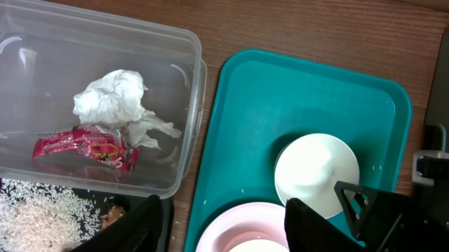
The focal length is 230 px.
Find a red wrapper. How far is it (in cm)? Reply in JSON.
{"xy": [97, 143], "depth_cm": 29.1}
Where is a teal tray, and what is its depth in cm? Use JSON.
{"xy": [289, 97], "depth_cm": 35.4}
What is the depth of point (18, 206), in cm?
33.1
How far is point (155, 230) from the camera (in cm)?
8.6
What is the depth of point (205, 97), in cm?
34.6
